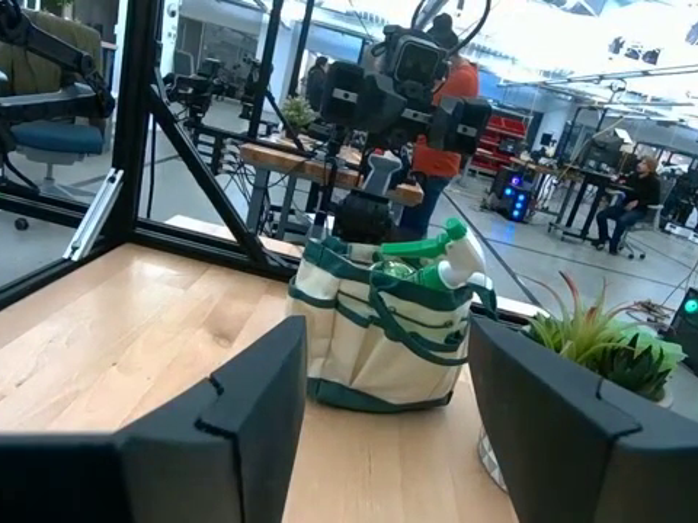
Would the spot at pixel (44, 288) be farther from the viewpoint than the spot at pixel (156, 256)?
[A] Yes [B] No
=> B
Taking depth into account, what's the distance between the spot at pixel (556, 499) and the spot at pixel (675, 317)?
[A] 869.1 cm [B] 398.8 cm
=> B
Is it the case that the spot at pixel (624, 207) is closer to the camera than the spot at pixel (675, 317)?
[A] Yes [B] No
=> B
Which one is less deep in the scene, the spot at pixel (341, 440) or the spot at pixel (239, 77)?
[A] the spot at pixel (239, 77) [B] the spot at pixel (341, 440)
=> B
